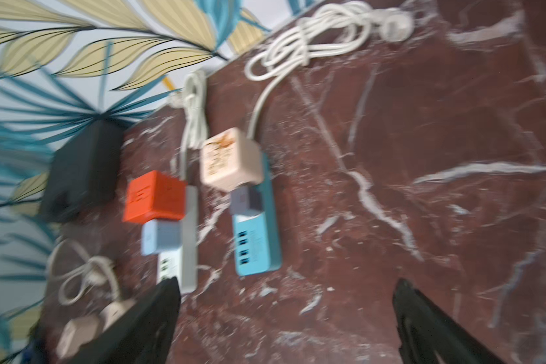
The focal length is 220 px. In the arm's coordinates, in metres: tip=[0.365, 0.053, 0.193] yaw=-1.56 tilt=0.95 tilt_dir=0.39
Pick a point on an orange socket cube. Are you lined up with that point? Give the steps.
Orange socket cube: pixel (155, 195)
Where the gripper would land, going straight down: (359, 274)
Error right in the image ≈ -0.254 m
Error up in the image ≈ 0.092 m
Image right, in the arm's axes = (cos(yaw), sin(yaw)) = (cos(-1.56), sin(-1.56)) = (0.011, -1.000)
Image up, in the arm's axes = (-sin(yaw), cos(yaw)) = (1.000, 0.011)
Move = error right * image right + error up * image up = -0.254 * (0.011, -1.000) + 0.092 * (1.000, 0.011) = (0.089, 0.255) m
New position = tip + move = (0.365, 0.053) + (0.089, 0.255) = (0.454, 0.308) m
Distance to move = sqrt(0.089^2 + 0.255^2) = 0.270 m
Lined up (within 0.02 m)? 0.270 >= 0.02, so no
